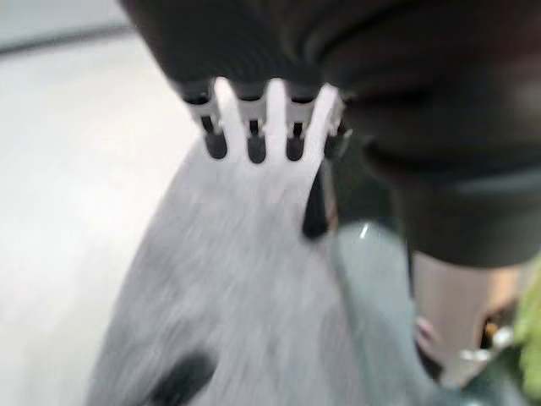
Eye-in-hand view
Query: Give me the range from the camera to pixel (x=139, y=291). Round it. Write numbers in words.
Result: twenty-three inches
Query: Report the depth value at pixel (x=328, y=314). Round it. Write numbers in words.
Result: twenty-five inches
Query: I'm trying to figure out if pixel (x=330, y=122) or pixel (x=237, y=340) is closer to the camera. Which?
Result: pixel (x=330, y=122)
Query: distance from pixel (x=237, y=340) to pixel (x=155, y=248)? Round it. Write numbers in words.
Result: eleven inches
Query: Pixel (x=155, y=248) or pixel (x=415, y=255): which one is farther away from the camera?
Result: pixel (x=155, y=248)
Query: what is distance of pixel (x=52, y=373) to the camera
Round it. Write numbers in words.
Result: nineteen inches
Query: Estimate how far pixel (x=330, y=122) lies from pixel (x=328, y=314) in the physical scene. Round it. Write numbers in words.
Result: twenty-three inches
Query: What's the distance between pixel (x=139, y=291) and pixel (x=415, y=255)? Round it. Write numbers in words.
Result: twenty-five inches
